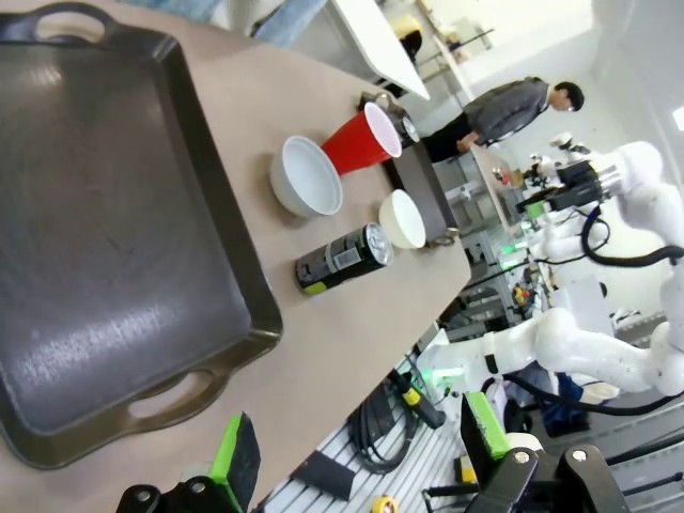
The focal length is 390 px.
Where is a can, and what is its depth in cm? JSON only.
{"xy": [361, 251], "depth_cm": 41.3}
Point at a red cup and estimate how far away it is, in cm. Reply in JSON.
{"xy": [367, 141], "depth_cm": 55.0}
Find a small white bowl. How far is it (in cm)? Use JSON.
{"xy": [319, 181], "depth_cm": 54.5}
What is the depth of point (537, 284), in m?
2.01
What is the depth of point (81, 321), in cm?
25.7
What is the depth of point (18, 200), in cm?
23.0
